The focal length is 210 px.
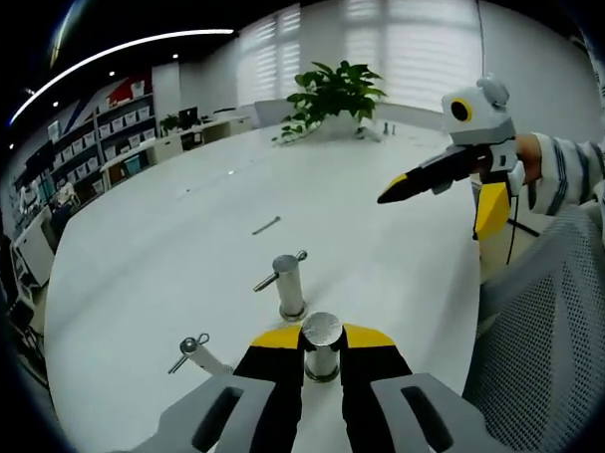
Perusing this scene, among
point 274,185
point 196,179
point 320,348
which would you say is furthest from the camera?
point 196,179

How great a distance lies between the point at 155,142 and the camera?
204.9cm

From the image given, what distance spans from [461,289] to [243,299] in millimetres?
246

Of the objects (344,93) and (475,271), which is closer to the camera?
(475,271)

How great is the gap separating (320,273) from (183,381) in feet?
0.601

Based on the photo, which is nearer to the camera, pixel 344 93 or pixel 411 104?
pixel 344 93

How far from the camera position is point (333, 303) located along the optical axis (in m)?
0.195

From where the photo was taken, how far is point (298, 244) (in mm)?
272

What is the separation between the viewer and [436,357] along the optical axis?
0.130 m

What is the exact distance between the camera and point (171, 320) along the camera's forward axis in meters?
0.178

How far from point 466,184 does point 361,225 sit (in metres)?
0.404

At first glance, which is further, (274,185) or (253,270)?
(274,185)

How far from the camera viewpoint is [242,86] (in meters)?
3.266

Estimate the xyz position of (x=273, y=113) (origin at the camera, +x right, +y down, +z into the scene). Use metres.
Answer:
(-0.213, -0.790, 1.327)

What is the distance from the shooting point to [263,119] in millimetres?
1307

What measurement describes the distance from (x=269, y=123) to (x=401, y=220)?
1.306m

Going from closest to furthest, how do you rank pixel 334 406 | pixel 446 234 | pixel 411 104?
pixel 334 406 < pixel 446 234 < pixel 411 104

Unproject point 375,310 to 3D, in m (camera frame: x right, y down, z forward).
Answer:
(0.069, 0.080, 0.183)

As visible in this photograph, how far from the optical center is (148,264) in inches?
9.87

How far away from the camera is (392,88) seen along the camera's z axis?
1843 mm

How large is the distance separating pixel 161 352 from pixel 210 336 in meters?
0.060

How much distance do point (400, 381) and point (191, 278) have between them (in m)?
0.246

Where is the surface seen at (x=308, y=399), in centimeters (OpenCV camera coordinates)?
(0.2, 12.9, 11.9)
